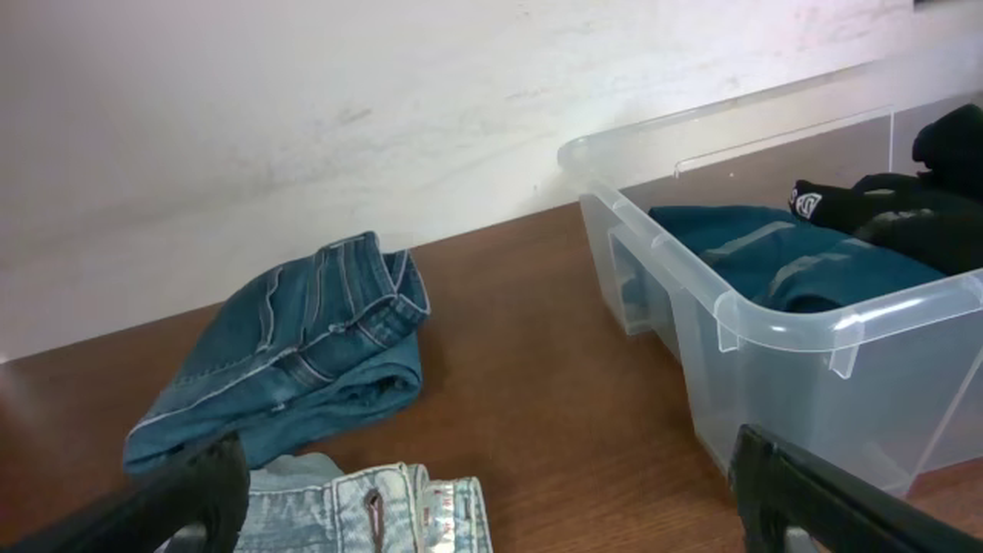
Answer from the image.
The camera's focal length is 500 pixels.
Input: In image terms, is the container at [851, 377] left of the end effector? Answer yes or no.
Output: no
Input: By how much should the gripper move forward to bring its tips level with the container?
Output: about 7.7 cm
